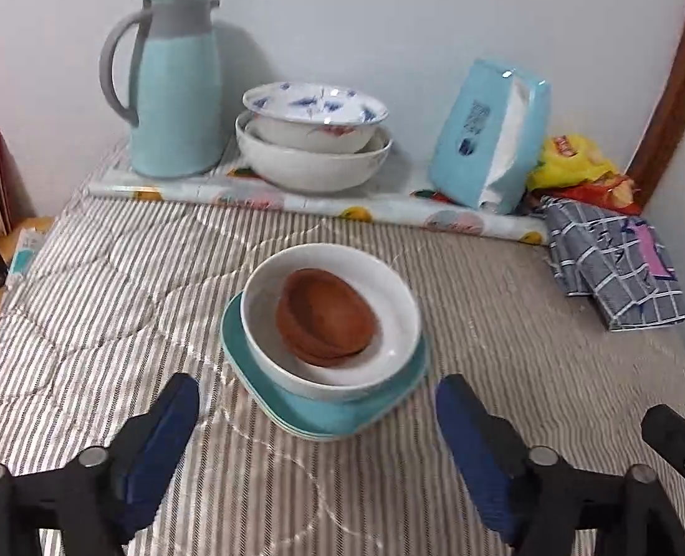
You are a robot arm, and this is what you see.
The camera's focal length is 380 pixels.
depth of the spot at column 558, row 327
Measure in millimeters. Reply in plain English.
From the viewpoint of this photo, the spot at column 558, row 327 is 392 millimeters away.
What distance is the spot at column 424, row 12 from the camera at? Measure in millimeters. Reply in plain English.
In this image, the depth of the spot at column 424, row 12 is roughly 442 millimeters.
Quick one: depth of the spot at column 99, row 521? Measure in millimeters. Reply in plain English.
The camera sees the spot at column 99, row 521 at a depth of 51 millimeters.
